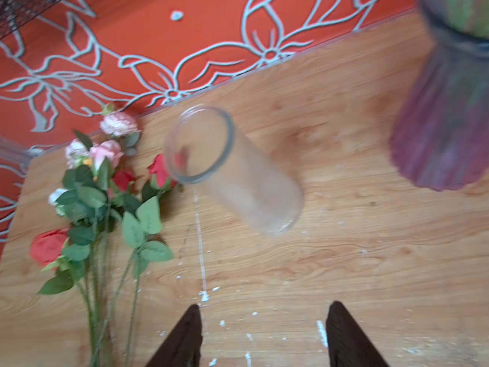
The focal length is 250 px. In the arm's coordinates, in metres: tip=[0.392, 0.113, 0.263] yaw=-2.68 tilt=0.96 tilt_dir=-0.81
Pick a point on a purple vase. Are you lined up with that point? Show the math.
Purple vase: at (458, 119)
Where the gripper would land, going straight down: (343, 298)
Error right in the image ≈ 0.125 m
Error up in the image ≈ 0.127 m
Image right, in the arm's axes = (cos(yaw), sin(yaw)) = (cos(-2.68), sin(-2.68)) = (-0.895, -0.445)
Image up, in the arm's axes = (-sin(yaw), cos(yaw)) = (0.445, -0.895)
Move = error right · image right + error up · image up = 0.125 · (-0.895, -0.445) + 0.127 · (0.445, -0.895) = (-0.055, -0.169) m
New position = tip + move = (0.392, 0.113) + (-0.055, -0.169) = (0.337, -0.056) m
Distance to move = √((-0.055)² + (-0.169)²) = 0.178 m
Lined up (within 0.02 m)? 0.178 ≥ 0.02, so no
